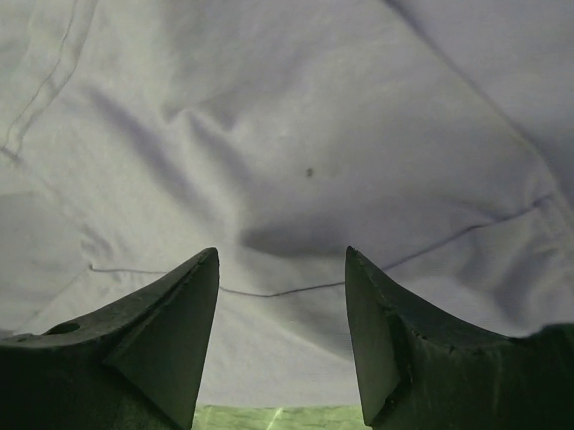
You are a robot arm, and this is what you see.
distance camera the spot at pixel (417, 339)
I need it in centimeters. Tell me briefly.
The spot at pixel (417, 339) is at a depth of 6.7 cm.
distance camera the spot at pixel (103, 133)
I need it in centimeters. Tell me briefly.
The spot at pixel (103, 133) is at a depth of 19.3 cm.
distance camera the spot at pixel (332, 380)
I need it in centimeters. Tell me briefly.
The spot at pixel (332, 380) is at a depth of 20.9 cm.
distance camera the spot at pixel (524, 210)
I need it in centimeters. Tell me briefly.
The spot at pixel (524, 210) is at a depth of 14.1 cm.
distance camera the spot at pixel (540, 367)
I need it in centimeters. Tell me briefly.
The spot at pixel (540, 367) is at a depth of 3.5 cm.
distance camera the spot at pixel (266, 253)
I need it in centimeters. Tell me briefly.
The spot at pixel (266, 253) is at a depth of 19.0 cm.
